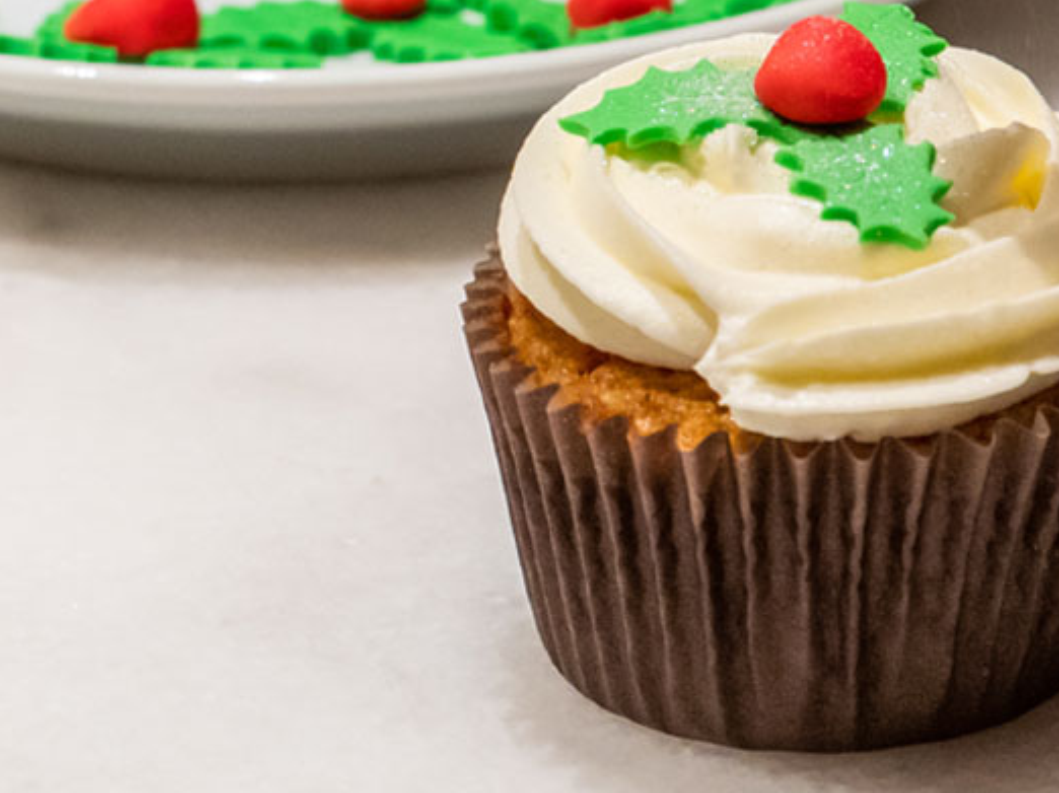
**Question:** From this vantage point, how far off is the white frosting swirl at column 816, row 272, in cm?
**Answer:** 32.2

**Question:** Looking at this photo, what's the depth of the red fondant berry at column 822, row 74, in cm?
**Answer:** 33.0

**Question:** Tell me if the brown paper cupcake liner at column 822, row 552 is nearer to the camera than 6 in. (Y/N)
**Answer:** N

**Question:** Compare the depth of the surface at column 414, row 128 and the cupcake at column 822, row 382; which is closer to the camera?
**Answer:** cupcake at column 822, row 382

